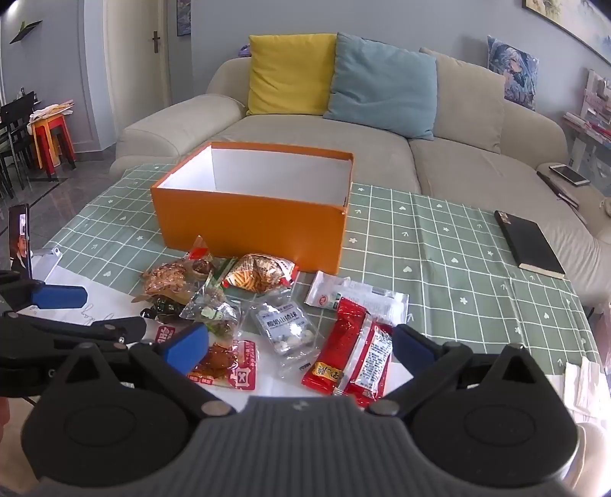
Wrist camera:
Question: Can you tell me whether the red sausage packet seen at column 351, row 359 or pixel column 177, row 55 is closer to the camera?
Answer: the red sausage packet seen at column 351, row 359

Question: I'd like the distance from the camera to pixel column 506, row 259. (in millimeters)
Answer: ~467 mm

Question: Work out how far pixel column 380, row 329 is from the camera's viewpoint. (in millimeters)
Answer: ~332 mm

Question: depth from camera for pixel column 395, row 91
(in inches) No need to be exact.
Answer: ~37 in

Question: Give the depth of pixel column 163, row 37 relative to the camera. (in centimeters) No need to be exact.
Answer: ~199 cm

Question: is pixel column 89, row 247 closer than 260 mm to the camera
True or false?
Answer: false

